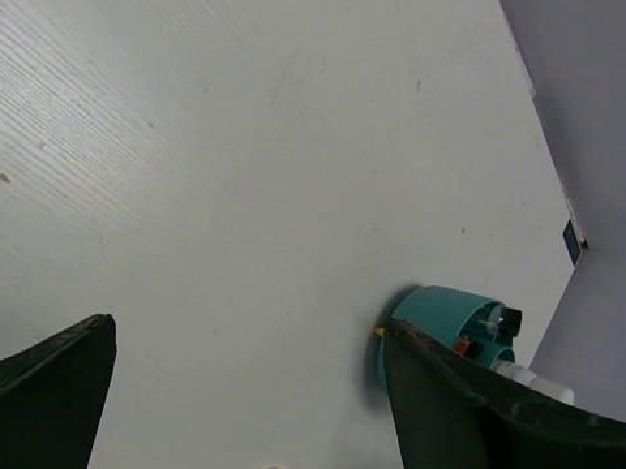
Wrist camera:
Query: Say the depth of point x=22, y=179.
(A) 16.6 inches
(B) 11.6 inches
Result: (B)
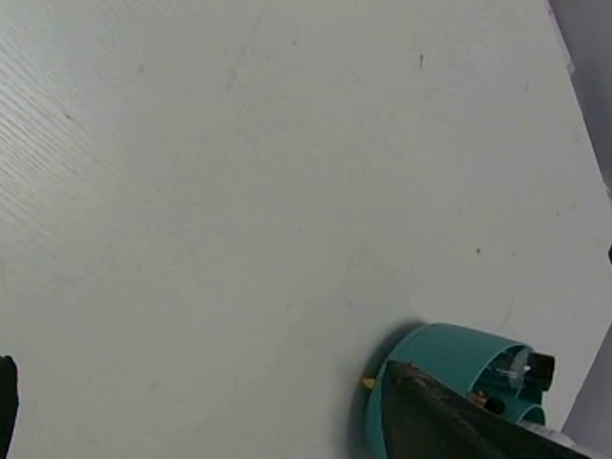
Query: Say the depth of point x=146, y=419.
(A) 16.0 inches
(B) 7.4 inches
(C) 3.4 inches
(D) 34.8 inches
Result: (A)
